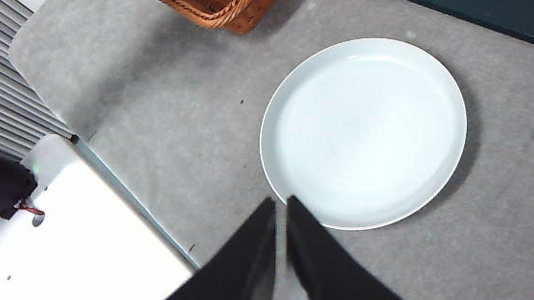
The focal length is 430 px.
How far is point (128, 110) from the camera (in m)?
0.546
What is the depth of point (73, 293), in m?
0.452
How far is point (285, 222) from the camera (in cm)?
39.2
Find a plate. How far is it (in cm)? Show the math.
Pixel: (363, 127)
Edge pixels: (280, 84), (447, 179)
Size in the image = √((447 − 280)² + (179 − 84)²) = 192 px
Physical size ≈ 18.4 cm
Distance from the camera = focal length × physical size ÷ size in the image = 430 × 18.4 ÷ 192 = 41.2 cm
